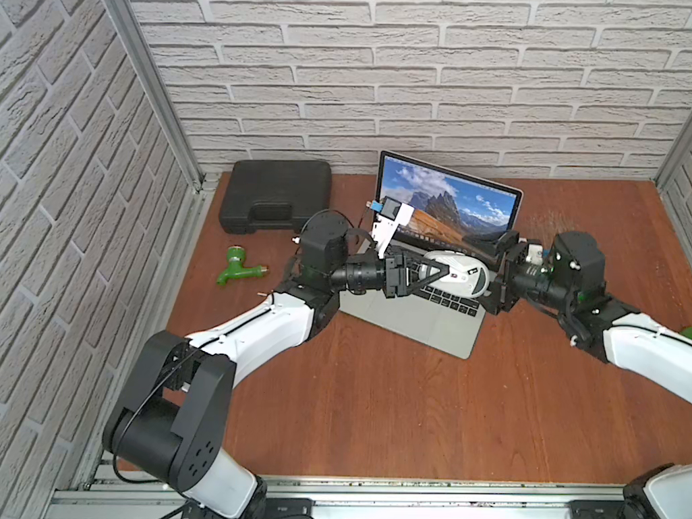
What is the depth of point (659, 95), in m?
1.079
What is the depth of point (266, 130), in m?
1.162
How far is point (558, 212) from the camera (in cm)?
116.7
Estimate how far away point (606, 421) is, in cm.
86.5
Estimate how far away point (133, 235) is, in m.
0.995
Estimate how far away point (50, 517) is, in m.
0.771
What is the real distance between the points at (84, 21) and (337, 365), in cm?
74.9
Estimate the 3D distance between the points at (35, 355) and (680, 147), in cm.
133.1
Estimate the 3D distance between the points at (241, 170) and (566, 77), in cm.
77.1
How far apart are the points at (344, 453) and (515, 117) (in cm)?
78.9
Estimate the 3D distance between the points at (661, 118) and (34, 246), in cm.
124.4
